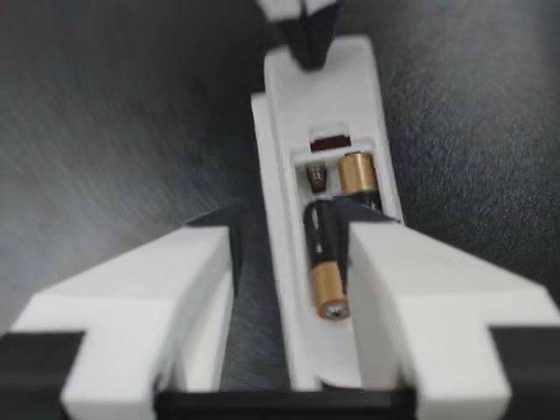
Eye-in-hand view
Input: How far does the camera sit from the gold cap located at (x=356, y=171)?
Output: 21.0 cm
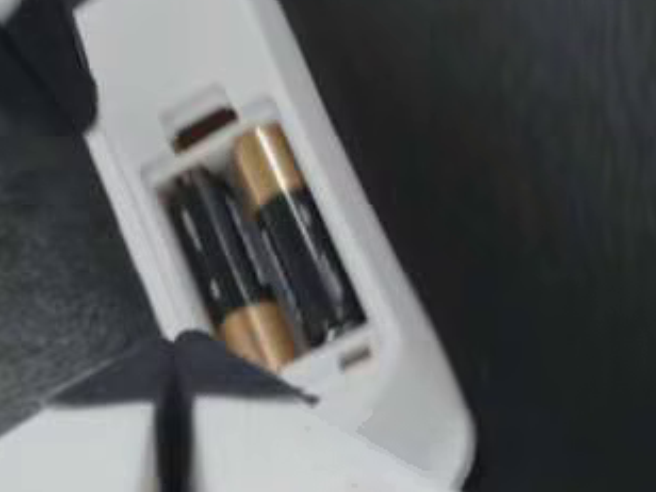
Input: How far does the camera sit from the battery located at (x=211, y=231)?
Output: 27.8 cm
